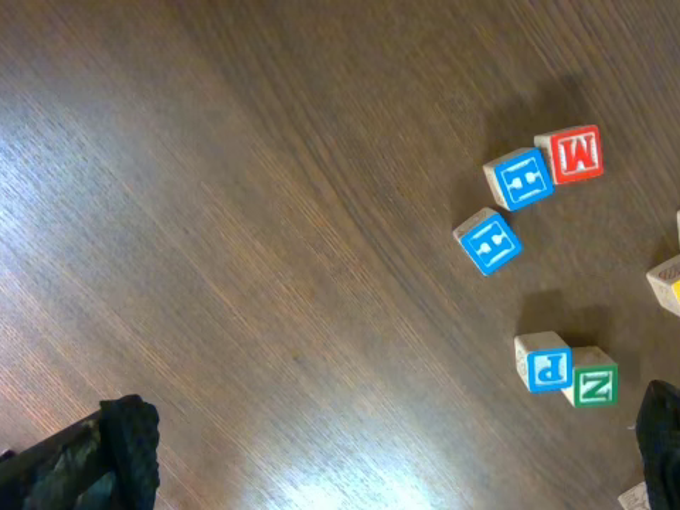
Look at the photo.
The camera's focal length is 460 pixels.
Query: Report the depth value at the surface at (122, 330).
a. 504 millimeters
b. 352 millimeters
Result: b
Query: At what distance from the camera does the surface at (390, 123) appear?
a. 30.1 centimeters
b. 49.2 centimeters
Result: a
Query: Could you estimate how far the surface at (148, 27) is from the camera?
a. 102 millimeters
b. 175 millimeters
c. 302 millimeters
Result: c
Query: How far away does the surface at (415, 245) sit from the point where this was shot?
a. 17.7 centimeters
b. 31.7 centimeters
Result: b
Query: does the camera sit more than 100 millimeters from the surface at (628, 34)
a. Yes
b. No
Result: a
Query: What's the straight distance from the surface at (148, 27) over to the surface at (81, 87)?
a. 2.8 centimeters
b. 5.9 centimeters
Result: b
